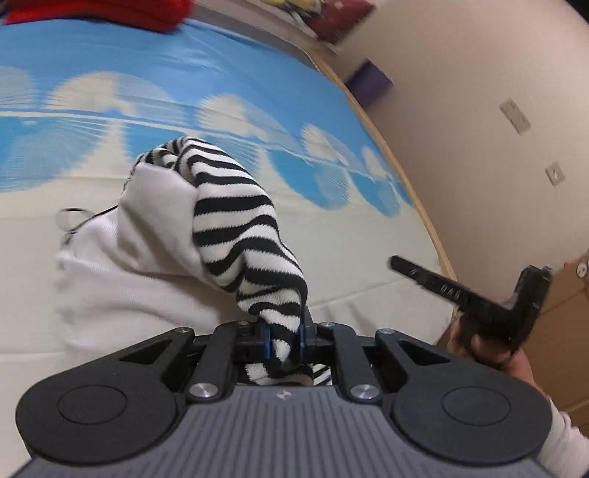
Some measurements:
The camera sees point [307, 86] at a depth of 949 millimetres.
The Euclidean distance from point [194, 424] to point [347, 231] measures 596 millimetres.
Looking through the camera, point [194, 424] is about 48 millimetres away.
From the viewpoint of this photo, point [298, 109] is 794 millimetres away.
